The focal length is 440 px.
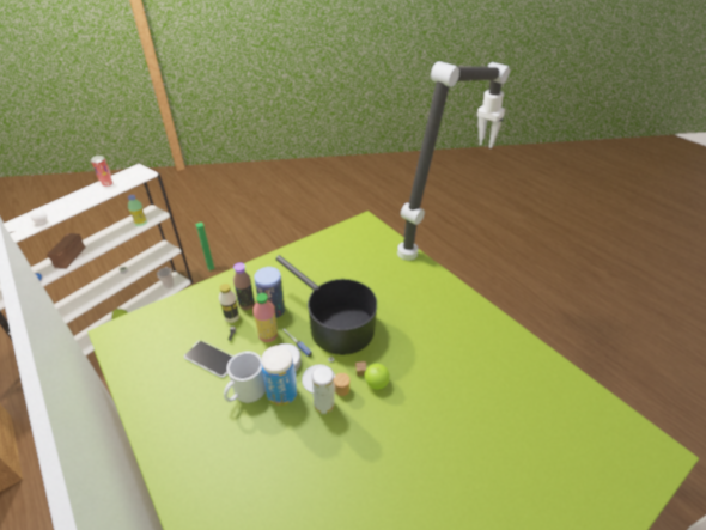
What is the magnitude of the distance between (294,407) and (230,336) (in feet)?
0.983

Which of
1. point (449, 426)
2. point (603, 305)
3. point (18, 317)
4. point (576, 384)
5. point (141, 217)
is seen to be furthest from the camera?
point (603, 305)

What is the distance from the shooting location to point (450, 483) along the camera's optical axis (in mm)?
1003

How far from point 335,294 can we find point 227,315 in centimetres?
32.9

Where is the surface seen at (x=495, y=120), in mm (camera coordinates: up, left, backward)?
(511, -504, -1544)

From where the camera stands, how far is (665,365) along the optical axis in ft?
7.173

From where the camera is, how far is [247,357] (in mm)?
1153

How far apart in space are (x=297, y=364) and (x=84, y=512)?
0.648 m

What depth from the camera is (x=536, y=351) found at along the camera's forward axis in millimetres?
1283

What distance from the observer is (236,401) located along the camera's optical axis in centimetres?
114.8

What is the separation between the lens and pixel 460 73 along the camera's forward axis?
1.249m

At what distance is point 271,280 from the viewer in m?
1.267

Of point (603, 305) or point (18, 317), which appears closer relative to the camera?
point (18, 317)

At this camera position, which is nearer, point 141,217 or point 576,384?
point 576,384

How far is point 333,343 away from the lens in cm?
123.2

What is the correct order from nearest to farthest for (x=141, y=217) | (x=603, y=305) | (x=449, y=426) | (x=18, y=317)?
(x=18, y=317), (x=449, y=426), (x=141, y=217), (x=603, y=305)

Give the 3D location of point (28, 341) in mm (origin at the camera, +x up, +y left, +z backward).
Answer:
(-127, 537, -733)

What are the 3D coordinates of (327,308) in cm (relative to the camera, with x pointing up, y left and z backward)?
(-13.6, 8.2, -139.0)

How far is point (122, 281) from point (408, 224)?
154.7 cm

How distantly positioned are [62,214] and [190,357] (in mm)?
1068

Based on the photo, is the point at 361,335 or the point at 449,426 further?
the point at 361,335

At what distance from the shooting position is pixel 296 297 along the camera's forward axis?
1.430 metres

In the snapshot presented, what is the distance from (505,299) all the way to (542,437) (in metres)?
1.493
